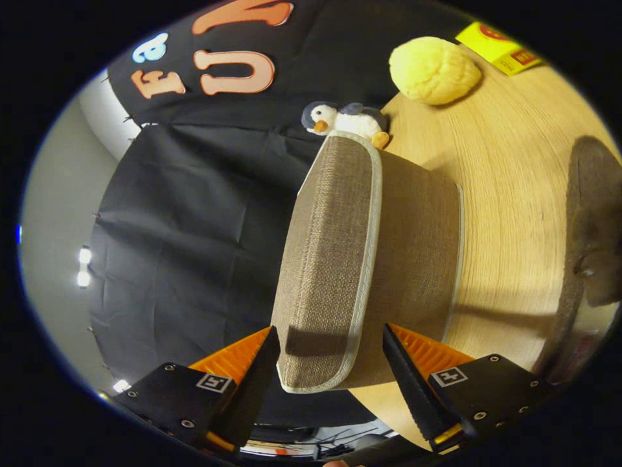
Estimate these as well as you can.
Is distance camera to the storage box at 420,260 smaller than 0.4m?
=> yes
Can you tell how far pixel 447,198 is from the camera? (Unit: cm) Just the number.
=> 20.0
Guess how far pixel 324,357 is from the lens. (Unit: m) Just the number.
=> 0.122
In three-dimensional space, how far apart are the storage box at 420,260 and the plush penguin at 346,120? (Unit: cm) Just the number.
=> 39.5
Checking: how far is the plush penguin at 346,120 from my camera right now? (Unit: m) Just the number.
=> 0.407
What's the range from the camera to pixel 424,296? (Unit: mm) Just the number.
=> 171
